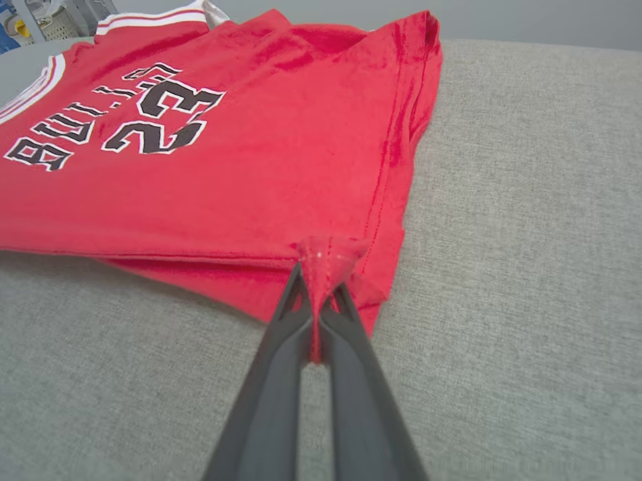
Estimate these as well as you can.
i need the depth for point (59, 433) approximately 14.3 cm
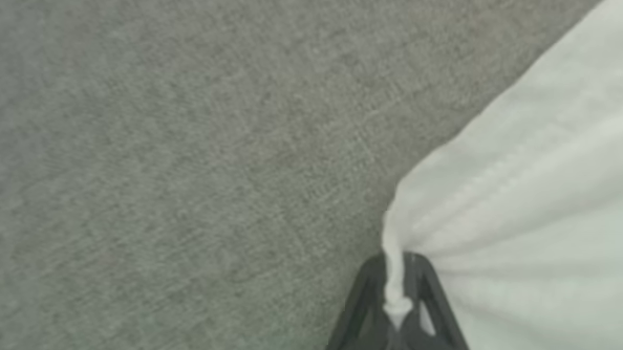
i need the depth for point (606, 23) approximately 9.9 cm
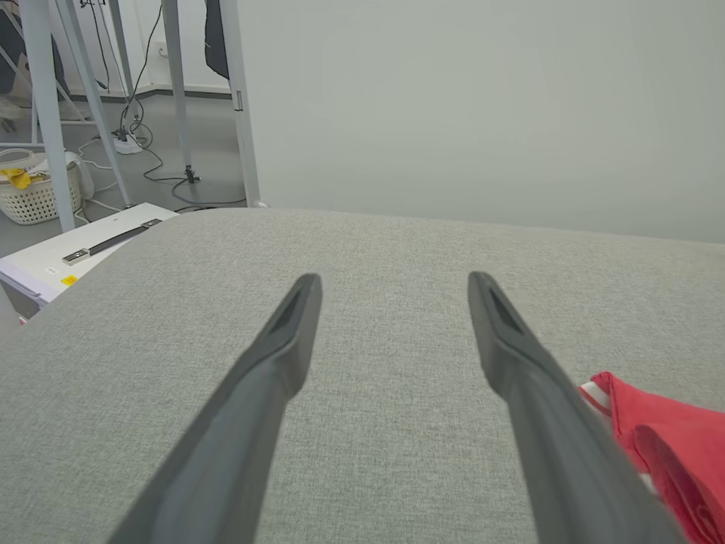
i need the depth for point (405, 477) approximately 18.9 cm
